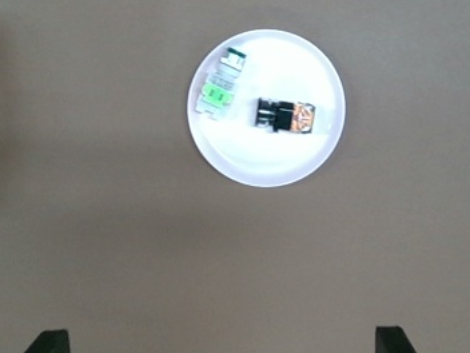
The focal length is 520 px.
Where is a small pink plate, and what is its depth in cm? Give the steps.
Position in the image: (267, 163)
Endpoints: (187, 108), (345, 108)
Size in pixels = 345 - 187 = 158 px
Actual size: about 18.6 cm
Depth = focal length * actual size / size in pixels = 520 * 18.6 / 158 = 61.2 cm
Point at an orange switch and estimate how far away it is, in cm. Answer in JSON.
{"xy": [285, 115], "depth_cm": 61.6}
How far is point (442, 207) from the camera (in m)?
0.635
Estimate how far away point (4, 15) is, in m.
0.614
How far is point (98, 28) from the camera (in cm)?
61.5
